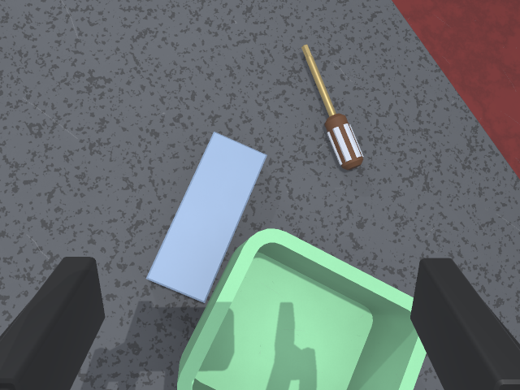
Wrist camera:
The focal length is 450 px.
the block side relative to gripper (left/right)	left
the screwdriver left-right relation to gripper	right
axial distance tip to the block (inches)	6.6
fingertip offset to the bin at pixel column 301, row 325 (inches)	right by 1.1, down by 5.3, forward by 5.9
TCP to the screwdriver along tool axis (inches)	8.8
the spot at pixel column 247, row 116 L-R distance from jaws (inches)	left by 0.3
